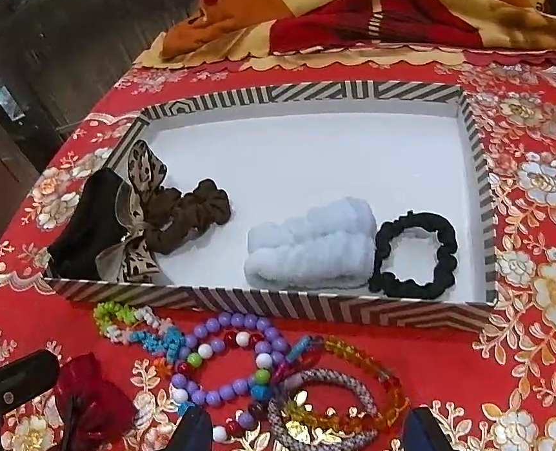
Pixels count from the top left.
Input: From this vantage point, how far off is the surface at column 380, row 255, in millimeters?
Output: about 251 mm
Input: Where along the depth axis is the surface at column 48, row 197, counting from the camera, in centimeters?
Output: about 43.2 cm
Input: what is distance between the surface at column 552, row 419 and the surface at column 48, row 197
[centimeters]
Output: about 53.2 cm
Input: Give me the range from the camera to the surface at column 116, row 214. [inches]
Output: about 12.7 in
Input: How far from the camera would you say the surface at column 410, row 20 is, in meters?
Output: about 0.471 m
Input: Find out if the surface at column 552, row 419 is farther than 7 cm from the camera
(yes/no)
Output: yes
